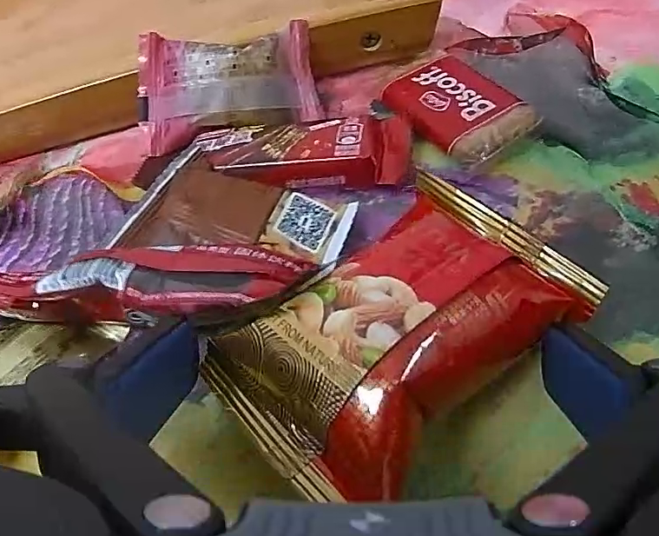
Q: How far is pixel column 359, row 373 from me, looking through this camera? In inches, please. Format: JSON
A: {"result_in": 4.8}
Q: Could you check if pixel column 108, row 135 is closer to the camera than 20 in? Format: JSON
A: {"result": true}
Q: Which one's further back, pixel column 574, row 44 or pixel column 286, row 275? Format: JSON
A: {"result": "pixel column 574, row 44"}
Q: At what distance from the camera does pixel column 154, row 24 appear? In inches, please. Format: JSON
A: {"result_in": 12.1}
